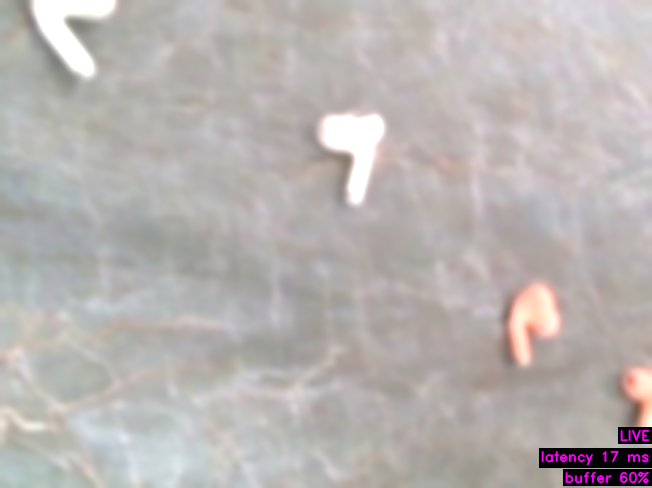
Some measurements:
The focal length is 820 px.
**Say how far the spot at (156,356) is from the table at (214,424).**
Looks like 27 millimetres.

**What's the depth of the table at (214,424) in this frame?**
Somewhere near 237 millimetres.

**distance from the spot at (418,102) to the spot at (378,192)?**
Roughly 48 millimetres.

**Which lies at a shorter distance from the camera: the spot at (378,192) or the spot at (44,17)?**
The closer one is the spot at (44,17).

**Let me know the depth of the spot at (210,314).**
Around 245 millimetres.

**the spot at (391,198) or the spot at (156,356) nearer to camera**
The spot at (156,356) is closer to the camera.

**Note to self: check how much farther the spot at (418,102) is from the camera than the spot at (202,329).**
The spot at (418,102) is 84 millimetres farther back.

